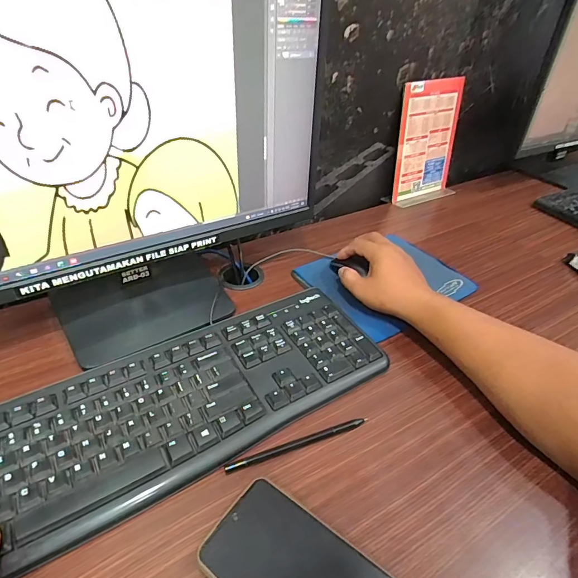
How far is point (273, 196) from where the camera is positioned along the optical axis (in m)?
0.514

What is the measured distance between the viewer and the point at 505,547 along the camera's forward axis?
304 millimetres

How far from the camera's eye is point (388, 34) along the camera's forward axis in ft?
1.943

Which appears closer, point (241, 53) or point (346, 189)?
point (241, 53)

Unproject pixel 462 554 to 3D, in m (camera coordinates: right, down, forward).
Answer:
(0.132, 0.202, 0.298)

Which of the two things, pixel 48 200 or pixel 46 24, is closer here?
pixel 46 24

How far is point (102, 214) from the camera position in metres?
0.403

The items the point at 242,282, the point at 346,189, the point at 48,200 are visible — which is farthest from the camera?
the point at 346,189

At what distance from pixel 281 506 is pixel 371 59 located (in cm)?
61.2

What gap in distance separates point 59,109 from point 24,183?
7.3 centimetres

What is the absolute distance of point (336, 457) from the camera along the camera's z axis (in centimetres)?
35.1

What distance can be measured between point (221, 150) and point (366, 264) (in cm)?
22.6

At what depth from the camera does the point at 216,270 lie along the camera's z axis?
570mm

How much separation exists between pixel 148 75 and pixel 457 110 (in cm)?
62.0

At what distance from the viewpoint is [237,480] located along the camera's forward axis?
332mm

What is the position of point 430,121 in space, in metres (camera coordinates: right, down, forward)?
(0.262, -0.308, 0.724)

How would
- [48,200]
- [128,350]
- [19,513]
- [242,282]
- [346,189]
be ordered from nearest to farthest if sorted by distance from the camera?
[19,513] < [48,200] < [128,350] < [242,282] < [346,189]

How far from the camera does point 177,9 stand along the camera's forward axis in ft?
1.140

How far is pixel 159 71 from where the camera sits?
1.198ft

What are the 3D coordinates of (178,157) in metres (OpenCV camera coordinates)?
(-0.118, -0.140, 0.418)

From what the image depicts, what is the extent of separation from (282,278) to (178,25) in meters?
0.321

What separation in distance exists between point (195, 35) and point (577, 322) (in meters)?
0.562

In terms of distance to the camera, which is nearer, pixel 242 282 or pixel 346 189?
pixel 242 282
